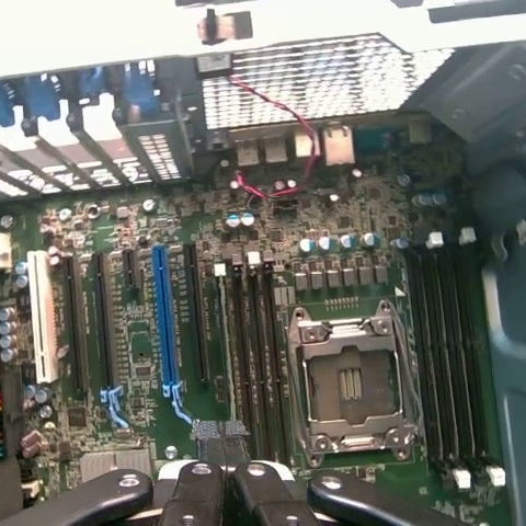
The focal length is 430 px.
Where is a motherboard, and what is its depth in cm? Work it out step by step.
Position in the image: (311, 318)
Opposite edges: (22, 372), (484, 319)
Apparent size = √((484 − 22)² + (372 − 319)²) = 465 px
Physical size ≈ 30.8 cm
Depth = focal length × physical size / apparent size = 430 × 30.8 / 465 = 28.5 cm
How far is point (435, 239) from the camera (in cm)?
26.5
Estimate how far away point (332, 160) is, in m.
0.260
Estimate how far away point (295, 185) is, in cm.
28.8
